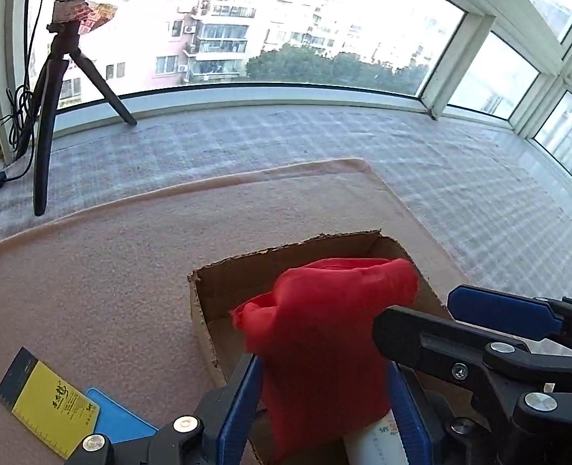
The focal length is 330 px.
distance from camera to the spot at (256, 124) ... 48 centimeters
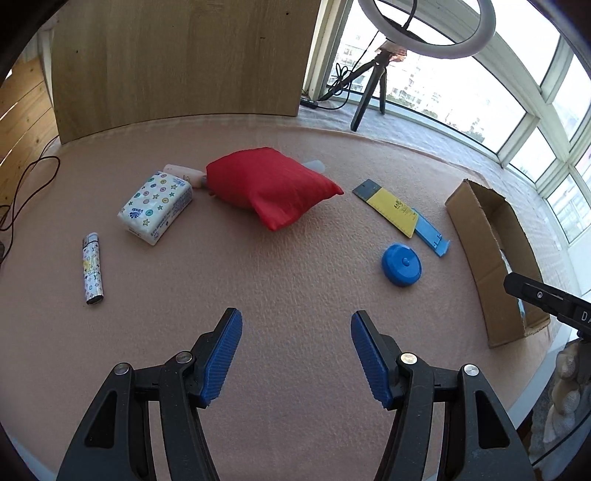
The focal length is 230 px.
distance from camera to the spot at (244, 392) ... 15 centimeters
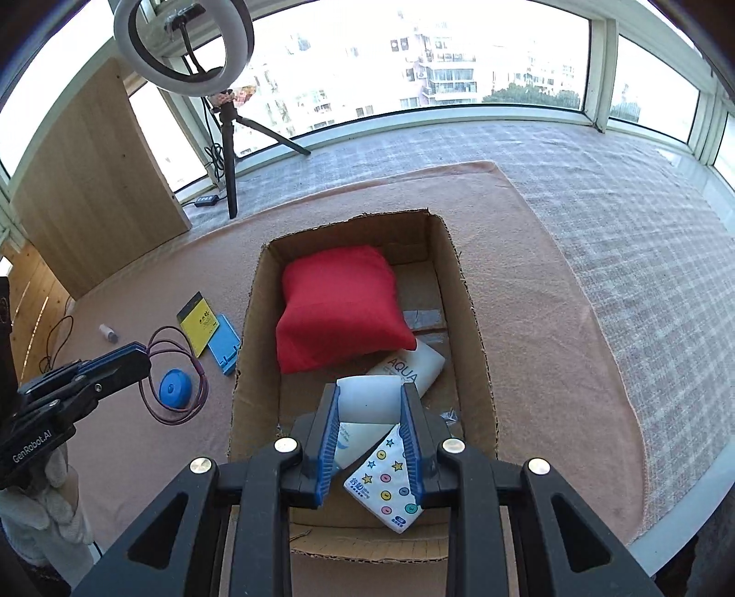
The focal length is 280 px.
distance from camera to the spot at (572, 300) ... 23 centimeters
